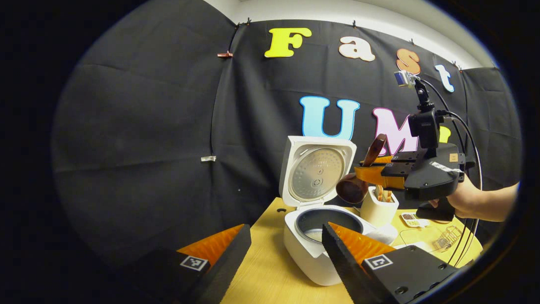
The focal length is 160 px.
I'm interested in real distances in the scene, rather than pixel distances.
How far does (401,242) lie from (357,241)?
629mm

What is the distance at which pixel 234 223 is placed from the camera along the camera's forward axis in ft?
3.131

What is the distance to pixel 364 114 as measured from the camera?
734 millimetres

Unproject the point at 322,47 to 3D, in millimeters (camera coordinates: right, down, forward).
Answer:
(302, -732, 736)

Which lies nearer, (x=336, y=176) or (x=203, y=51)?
(x=336, y=176)

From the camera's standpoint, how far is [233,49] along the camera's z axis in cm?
84.6

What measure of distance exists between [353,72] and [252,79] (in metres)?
0.600

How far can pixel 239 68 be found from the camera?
2.823ft

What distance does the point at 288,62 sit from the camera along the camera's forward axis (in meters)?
0.801

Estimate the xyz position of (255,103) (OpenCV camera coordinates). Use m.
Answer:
(-0.087, -0.311, 0.863)

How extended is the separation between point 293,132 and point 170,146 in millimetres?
639

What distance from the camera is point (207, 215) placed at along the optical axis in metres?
0.897

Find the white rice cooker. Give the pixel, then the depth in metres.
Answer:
(307, 255), 0.279 metres

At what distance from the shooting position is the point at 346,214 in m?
0.432

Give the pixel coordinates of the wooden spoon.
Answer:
(352, 190)

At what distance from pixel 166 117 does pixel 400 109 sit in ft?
4.052

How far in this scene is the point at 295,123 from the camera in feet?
2.744

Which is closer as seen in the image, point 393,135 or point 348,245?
point 348,245

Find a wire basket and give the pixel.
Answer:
(442, 240)
